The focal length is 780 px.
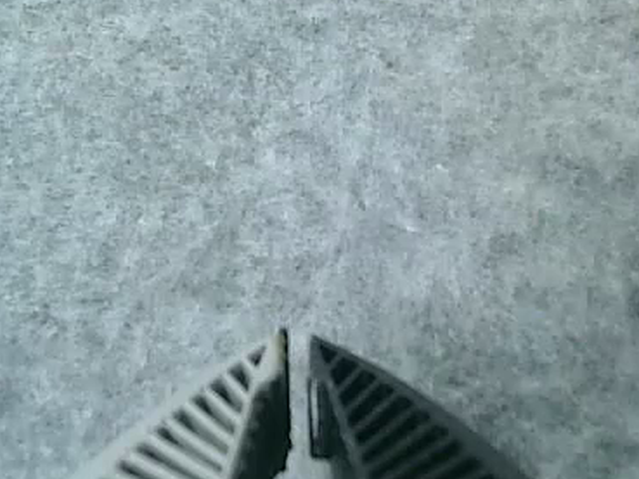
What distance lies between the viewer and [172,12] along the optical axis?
22.4 cm

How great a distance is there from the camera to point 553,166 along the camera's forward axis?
0.646 ft

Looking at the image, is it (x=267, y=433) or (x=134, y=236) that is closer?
(x=267, y=433)

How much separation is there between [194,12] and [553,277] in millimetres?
123

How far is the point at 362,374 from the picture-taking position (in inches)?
4.65

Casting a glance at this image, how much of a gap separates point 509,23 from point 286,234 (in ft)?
0.287

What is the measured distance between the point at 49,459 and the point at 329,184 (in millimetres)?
91

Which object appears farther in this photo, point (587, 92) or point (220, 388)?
point (587, 92)

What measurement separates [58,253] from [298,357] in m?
0.066

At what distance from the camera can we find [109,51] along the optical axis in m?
0.221

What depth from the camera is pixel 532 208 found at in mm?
193

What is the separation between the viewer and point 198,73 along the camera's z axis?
216mm

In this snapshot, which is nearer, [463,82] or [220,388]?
[220,388]

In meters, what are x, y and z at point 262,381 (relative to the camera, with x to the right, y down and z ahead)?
(-0.008, 0.021, 0.115)

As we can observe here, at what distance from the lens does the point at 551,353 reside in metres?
0.178

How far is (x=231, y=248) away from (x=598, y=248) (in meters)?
0.090

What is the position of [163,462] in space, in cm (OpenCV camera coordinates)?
(-1.9, 2.8, 10.0)

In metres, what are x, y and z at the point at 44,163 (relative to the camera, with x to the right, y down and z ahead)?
(-0.071, -0.020, 0.209)

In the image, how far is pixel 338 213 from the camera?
0.646 ft

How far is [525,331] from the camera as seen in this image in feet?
0.593

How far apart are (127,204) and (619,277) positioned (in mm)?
123
